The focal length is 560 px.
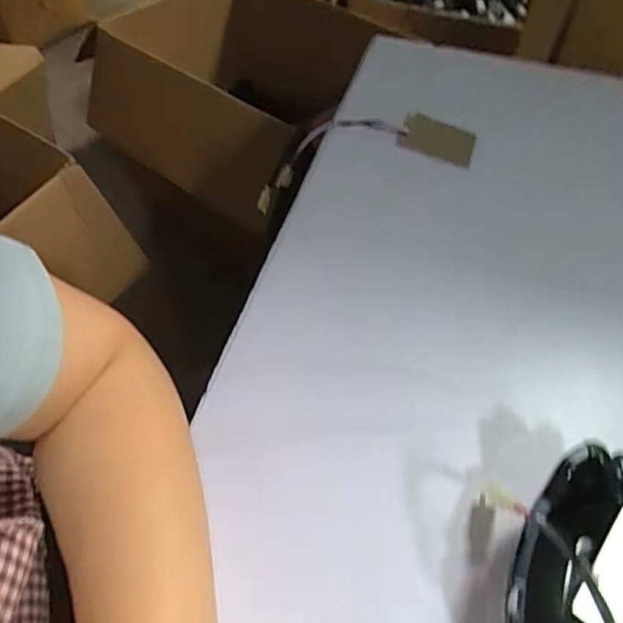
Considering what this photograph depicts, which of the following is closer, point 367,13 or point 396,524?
point 396,524

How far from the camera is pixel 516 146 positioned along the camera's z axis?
23.08 inches

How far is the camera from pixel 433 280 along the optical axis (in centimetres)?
62.8

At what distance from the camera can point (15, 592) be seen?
9.79 inches

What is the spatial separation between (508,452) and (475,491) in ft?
0.112

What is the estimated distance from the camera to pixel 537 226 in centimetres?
57.5

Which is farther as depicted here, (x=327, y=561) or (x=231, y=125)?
(x=231, y=125)

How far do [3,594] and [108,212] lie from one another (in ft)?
2.767

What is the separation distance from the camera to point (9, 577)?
24.6cm

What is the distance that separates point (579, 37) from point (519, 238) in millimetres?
382

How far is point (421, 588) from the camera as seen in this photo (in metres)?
0.316

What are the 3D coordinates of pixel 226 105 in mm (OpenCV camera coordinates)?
(-173, -418, 1141)

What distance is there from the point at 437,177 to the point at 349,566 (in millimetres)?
388

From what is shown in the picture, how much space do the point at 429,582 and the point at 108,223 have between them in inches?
34.49

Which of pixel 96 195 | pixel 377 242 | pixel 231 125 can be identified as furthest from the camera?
pixel 231 125

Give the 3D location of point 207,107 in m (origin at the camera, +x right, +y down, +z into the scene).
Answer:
(-0.221, -0.432, 1.192)

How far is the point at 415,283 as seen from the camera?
2.093 ft

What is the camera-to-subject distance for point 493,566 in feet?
1.065

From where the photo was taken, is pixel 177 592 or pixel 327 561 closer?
pixel 177 592

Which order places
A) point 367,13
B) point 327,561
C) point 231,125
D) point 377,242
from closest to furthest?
point 327,561
point 377,242
point 231,125
point 367,13

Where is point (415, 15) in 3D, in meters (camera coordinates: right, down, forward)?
(0.265, -0.750, 1.429)

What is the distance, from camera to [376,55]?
69.3 centimetres

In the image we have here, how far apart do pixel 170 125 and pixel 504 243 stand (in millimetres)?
984
